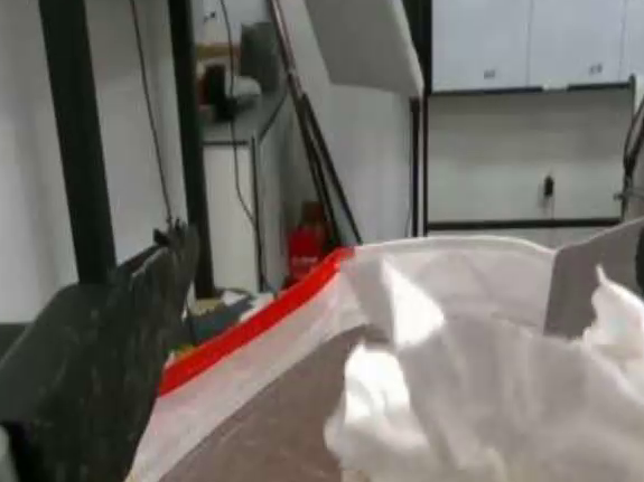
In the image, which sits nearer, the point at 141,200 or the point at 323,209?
the point at 141,200

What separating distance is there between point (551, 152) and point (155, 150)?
217.0 cm

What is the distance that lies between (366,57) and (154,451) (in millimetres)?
1580

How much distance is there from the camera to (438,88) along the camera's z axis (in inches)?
99.08

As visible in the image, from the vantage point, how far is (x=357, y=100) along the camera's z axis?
278.0 centimetres

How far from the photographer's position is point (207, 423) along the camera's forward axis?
199 mm

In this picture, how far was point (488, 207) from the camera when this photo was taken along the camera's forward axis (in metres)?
2.81

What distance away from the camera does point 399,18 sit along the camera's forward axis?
4.745ft

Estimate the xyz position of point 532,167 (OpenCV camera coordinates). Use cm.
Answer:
(110.2, -29.1, 273.7)

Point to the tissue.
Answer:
(568, 447)

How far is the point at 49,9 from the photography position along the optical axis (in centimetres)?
71.0

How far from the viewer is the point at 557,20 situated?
2.43m

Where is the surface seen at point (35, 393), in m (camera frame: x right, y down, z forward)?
(-0.039, 0.016, 0.079)

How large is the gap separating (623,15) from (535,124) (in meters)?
0.55

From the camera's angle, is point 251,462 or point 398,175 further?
point 398,175

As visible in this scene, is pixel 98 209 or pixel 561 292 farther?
pixel 98 209

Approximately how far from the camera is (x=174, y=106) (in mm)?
1306

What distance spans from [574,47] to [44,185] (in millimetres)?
2341
